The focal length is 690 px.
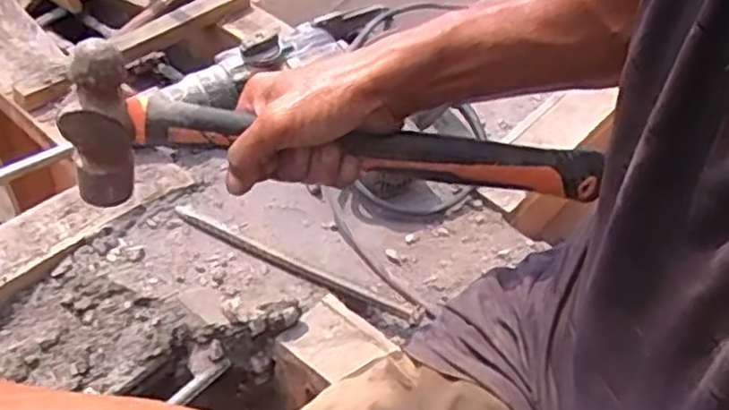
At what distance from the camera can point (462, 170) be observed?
47.4 cm

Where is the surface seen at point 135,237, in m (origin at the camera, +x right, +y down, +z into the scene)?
(-0.219, 0.031, 0.660)

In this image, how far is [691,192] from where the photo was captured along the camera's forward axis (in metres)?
0.258

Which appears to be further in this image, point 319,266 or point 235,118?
point 319,266

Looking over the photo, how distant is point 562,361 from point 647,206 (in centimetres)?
12.9

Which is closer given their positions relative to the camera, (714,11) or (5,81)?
(714,11)

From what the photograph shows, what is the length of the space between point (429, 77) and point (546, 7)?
0.086 m

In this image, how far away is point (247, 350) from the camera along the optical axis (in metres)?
0.617

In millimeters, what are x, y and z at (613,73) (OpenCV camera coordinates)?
(168, -88, 464)

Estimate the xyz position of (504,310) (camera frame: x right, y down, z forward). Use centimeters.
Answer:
(9.2, 6.9, 45.3)

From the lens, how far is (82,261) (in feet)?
2.080

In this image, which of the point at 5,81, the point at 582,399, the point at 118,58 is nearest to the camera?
the point at 582,399

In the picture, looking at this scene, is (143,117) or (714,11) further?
(143,117)

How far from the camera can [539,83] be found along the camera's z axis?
1.518 ft

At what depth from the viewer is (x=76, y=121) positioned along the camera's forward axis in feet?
1.406

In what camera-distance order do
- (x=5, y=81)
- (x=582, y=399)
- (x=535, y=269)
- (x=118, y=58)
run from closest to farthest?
(x=582, y=399), (x=118, y=58), (x=535, y=269), (x=5, y=81)

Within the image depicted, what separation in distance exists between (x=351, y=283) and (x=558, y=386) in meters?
0.293

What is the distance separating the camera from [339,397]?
468mm

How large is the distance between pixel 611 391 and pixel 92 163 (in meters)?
0.338

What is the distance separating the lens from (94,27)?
0.921 m

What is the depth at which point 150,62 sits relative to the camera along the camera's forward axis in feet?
2.833

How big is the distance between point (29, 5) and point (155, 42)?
0.206m

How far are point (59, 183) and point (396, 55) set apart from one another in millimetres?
436
